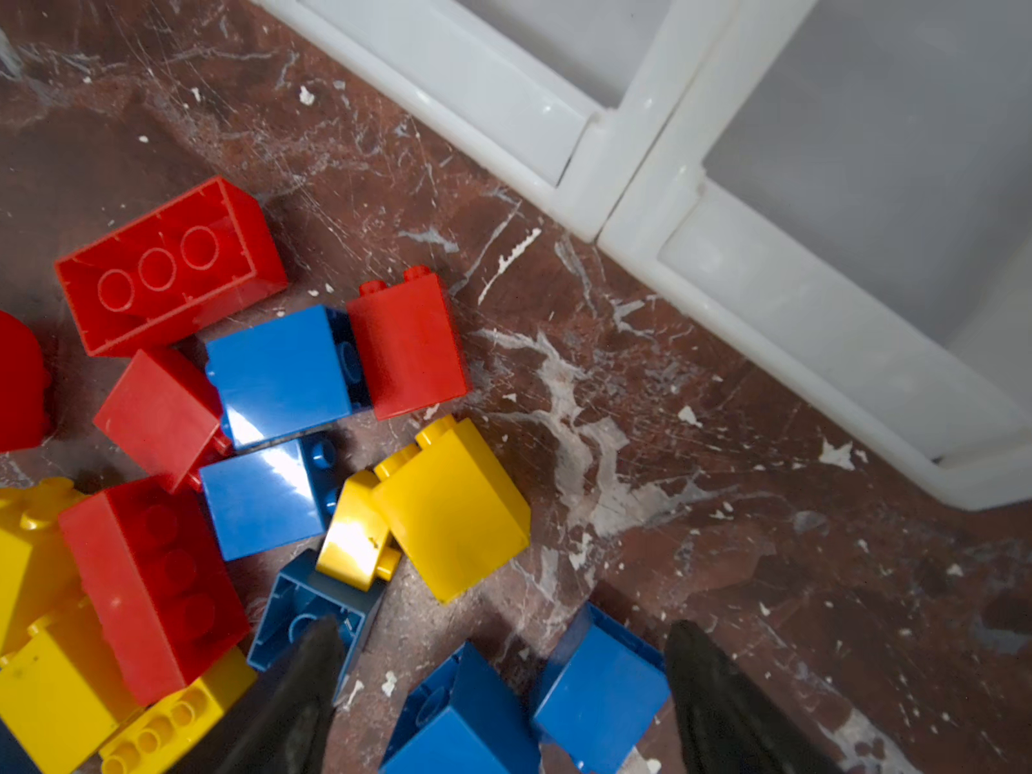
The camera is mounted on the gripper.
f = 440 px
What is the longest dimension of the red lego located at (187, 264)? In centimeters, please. Estimated 7.0 cm.
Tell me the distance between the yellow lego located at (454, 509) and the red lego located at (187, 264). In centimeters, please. Estimated: 11.5 cm.
